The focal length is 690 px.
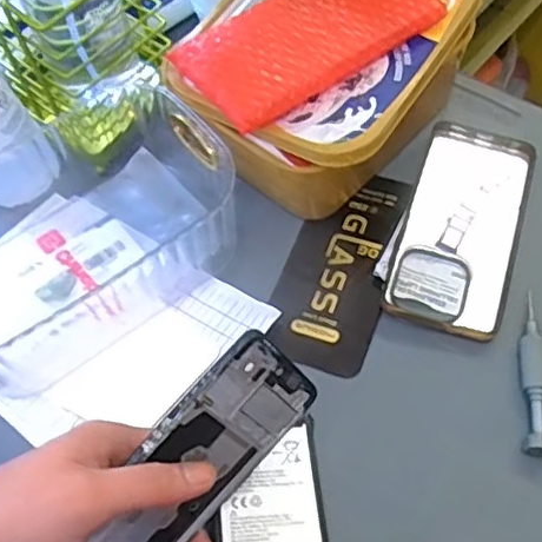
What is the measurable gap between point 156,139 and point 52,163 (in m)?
0.08

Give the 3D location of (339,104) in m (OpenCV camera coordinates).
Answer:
(0.045, -0.108, 0.451)

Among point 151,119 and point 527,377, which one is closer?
point 527,377

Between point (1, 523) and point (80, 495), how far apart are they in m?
0.03

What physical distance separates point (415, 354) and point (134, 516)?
20.1cm

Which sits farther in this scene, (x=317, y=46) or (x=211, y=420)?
(x=317, y=46)

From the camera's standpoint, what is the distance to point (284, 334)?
45.3cm

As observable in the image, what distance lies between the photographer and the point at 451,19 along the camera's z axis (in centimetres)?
46.9

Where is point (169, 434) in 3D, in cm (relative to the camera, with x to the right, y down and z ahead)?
(-4.9, 7.8, 33.2)

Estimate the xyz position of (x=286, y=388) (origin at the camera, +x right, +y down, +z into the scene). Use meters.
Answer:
(0.009, 0.063, 0.370)

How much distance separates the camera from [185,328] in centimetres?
47.3

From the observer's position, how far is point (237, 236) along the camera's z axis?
1.617 ft

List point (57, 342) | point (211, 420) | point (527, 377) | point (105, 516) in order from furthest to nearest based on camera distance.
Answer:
point (57, 342)
point (527, 377)
point (211, 420)
point (105, 516)

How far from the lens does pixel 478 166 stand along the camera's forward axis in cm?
51.2

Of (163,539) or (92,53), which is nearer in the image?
(163,539)

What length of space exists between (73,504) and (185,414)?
64mm

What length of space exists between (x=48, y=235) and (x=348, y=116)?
0.23 meters

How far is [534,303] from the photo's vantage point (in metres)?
0.45

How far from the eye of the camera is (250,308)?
464 mm

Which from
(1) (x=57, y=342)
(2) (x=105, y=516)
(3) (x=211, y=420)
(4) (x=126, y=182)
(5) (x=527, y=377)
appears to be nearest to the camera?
(2) (x=105, y=516)

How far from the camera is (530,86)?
1.33 m

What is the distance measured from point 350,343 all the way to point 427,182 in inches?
5.50

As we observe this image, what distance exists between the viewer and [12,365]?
446mm
